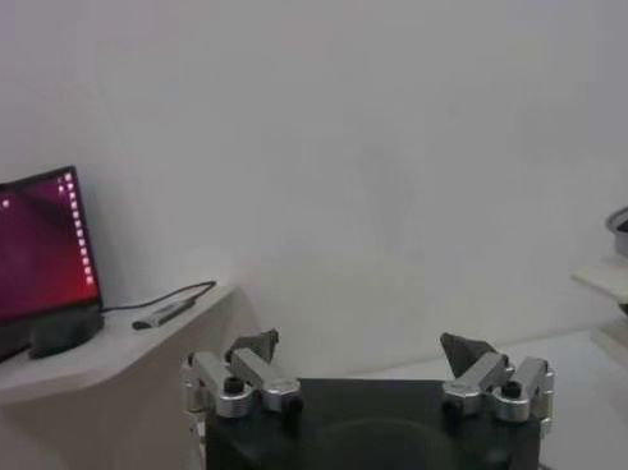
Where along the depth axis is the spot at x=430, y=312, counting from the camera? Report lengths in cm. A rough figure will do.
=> Approx. 68cm.
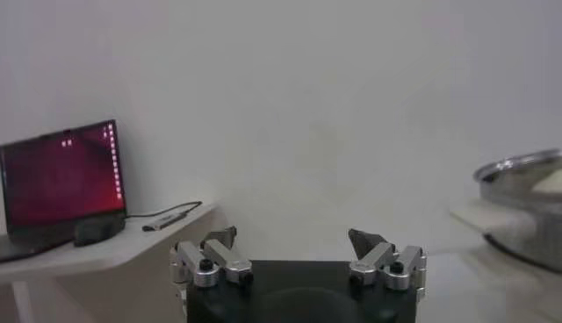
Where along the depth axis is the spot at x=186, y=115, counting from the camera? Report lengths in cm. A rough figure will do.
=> Approx. 72cm.
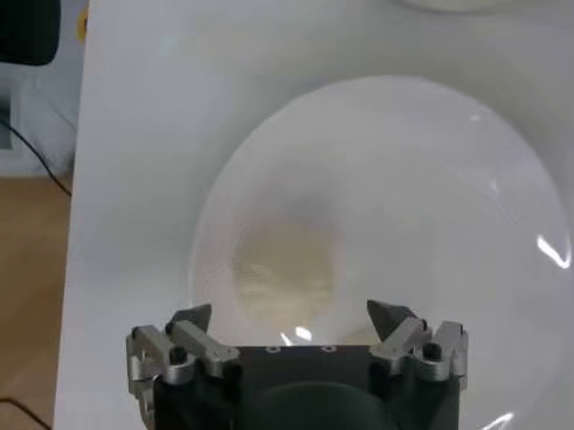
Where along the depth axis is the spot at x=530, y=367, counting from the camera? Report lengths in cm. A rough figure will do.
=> Approx. 34cm.
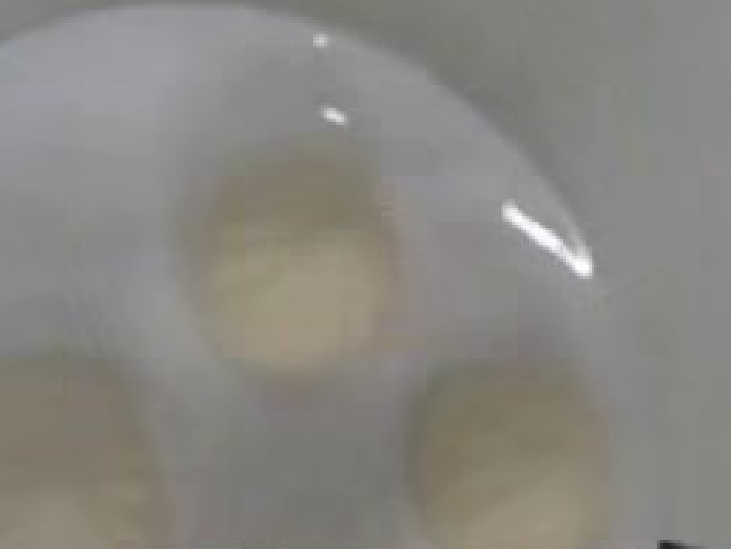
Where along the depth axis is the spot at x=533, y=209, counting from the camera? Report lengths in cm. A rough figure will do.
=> Approx. 39cm.
